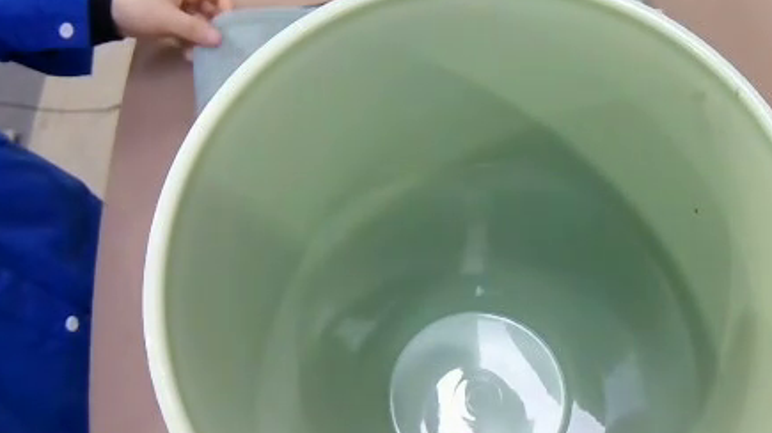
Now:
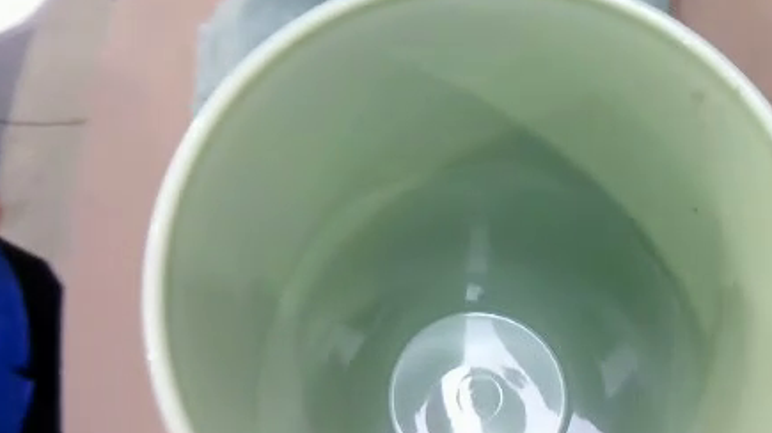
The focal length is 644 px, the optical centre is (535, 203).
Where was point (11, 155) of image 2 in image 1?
[38, 140]
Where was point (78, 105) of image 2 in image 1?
[105, 94]
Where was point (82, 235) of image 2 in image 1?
[110, 232]
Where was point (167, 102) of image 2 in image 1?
[189, 115]
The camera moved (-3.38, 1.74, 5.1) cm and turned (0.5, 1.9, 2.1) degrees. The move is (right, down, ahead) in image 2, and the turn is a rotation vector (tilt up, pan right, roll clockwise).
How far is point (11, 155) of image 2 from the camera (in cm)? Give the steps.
Same point in image 1: (38, 140)
Lens distortion: too large to triangulate
Depth: about 137.7 cm
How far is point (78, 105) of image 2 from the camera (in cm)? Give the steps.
Same point in image 1: (105, 94)
Lens distortion: too large to triangulate
Depth: about 144.3 cm
